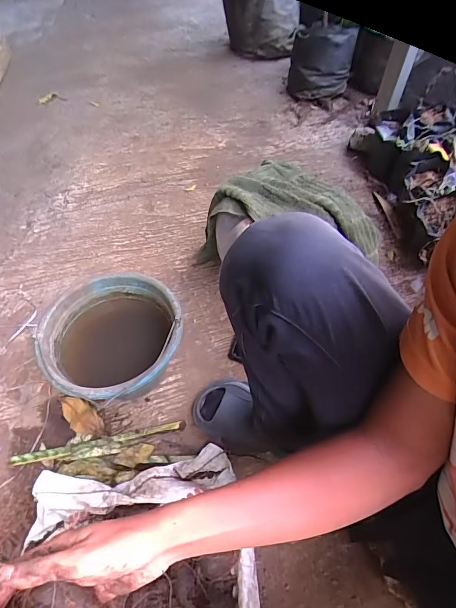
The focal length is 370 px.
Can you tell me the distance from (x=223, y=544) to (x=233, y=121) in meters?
1.22

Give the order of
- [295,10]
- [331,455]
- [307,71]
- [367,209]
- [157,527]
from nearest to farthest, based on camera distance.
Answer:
[157,527], [331,455], [367,209], [307,71], [295,10]

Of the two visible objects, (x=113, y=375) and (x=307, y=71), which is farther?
(x=307, y=71)

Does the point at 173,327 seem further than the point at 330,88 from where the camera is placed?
No

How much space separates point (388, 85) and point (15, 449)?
131.2cm

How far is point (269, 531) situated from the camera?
0.35 meters

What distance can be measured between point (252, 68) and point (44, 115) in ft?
2.44

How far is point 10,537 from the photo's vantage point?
0.59 metres

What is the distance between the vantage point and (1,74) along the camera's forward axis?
1.38 metres

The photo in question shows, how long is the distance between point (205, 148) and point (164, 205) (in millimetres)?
259

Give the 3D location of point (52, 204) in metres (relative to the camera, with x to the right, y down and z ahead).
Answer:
(-0.507, -0.288, 1.056)

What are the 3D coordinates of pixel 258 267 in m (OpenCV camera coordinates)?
(0.026, -0.031, 0.305)

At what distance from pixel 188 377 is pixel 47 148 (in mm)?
828

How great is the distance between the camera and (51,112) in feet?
3.91

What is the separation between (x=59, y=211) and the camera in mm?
1034

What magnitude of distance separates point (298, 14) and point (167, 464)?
1716 mm

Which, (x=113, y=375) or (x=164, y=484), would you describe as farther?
(x=113, y=375)

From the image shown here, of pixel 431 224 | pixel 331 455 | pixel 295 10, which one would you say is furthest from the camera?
pixel 295 10

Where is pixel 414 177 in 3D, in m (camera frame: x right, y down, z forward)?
(0.444, -0.301, 0.868)

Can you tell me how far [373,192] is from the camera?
40.19 inches

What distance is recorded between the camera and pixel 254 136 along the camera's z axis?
118.7cm

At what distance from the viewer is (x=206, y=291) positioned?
2.873ft

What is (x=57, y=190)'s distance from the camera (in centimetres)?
106.5
